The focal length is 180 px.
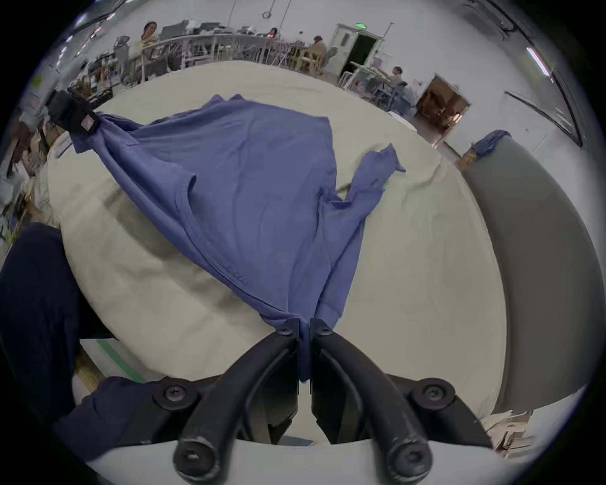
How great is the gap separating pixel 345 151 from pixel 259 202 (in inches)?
12.32

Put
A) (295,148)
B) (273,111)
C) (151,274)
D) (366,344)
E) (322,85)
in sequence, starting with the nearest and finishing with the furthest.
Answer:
1. (151,274)
2. (366,344)
3. (295,148)
4. (273,111)
5. (322,85)

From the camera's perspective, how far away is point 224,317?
16.6 centimetres

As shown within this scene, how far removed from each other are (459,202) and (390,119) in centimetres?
65.1

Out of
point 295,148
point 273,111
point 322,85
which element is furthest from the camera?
point 322,85

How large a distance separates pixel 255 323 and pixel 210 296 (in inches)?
2.20

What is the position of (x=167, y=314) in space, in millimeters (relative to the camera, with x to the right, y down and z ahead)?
(-146, 77, 146)

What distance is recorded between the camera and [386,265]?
0.836ft

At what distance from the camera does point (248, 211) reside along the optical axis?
0.161 m

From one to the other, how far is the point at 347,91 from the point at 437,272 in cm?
446.3

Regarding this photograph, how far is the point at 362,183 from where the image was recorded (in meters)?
0.327

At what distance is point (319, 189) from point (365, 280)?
0.153 meters

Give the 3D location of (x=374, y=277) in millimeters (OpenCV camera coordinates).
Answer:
(102, 50, 238)

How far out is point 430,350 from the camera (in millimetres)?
203

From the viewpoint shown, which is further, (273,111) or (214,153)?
(273,111)

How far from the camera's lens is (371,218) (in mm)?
295

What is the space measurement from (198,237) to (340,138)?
1.381ft

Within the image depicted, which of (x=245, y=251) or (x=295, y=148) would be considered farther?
(x=295, y=148)

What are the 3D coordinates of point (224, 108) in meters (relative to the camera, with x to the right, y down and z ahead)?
(-0.138, -0.237, 0.238)

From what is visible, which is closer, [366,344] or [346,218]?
[366,344]

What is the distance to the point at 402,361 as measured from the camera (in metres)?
0.188

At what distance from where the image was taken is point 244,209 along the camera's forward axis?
0.527 ft

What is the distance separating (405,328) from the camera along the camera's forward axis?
0.697ft
